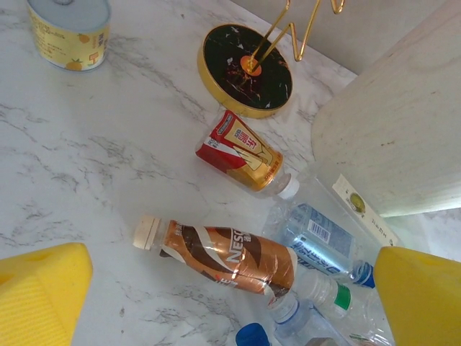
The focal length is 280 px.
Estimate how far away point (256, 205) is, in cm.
36.6
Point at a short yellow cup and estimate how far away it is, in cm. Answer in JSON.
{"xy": [68, 29], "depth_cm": 26.7}
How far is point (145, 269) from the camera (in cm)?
28.2
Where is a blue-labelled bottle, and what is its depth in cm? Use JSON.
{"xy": [320, 241], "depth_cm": 31.7}
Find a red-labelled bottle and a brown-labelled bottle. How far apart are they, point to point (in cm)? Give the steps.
Red-labelled bottle: pixel (241, 151), depth: about 31.5 cm
Brown-labelled bottle: pixel (230, 256), depth: about 26.7 cm
Gap in the image plane: about 10.3 cm
Depth gap = 31.5 - 26.7 = 4.8 cm
Distance = sqrt(gap in the image plane^2 + depth gap^2) = sqrt(10.3^2 + 4.8^2) = 11.4 cm
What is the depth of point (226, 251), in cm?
26.8
